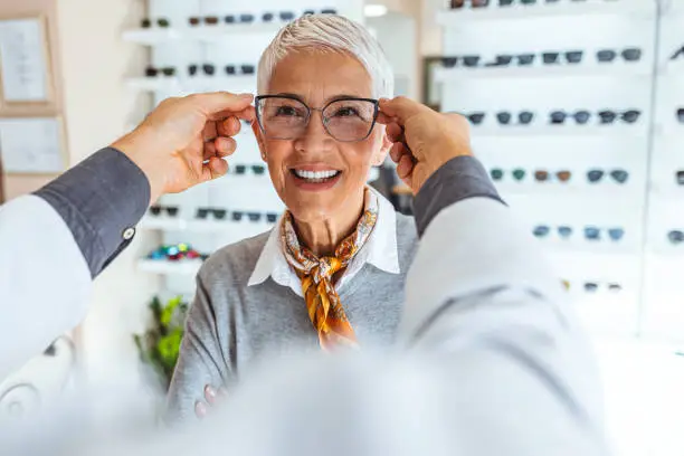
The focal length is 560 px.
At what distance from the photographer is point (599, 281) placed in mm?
3225

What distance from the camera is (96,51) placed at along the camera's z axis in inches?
135

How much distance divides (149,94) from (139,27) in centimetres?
43

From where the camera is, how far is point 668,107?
9.71ft

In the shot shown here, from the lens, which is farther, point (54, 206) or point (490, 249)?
point (54, 206)

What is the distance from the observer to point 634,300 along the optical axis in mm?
3150

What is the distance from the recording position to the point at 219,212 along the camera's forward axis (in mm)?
3572

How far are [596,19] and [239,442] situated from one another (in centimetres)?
346

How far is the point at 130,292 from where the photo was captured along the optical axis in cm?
372

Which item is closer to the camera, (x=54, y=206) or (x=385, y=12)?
(x=54, y=206)

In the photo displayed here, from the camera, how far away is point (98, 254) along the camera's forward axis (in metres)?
0.46

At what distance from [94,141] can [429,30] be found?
561 cm

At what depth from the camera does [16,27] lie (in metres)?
3.26

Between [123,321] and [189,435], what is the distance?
374cm

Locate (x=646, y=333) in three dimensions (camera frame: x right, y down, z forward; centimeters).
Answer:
(170, 59, 314)

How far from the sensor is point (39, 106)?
3338 mm

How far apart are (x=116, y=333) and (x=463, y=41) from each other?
283 cm

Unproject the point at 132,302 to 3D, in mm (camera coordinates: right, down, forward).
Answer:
(-1391, 493, 3740)

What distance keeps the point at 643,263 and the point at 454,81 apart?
1451 mm

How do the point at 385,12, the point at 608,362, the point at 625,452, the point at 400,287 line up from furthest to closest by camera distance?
1. the point at 385,12
2. the point at 608,362
3. the point at 625,452
4. the point at 400,287

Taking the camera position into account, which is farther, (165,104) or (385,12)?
(385,12)

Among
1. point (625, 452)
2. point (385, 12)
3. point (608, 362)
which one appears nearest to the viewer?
point (625, 452)

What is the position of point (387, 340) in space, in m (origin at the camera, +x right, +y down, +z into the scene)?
(0.09, 0.22, 1.12)
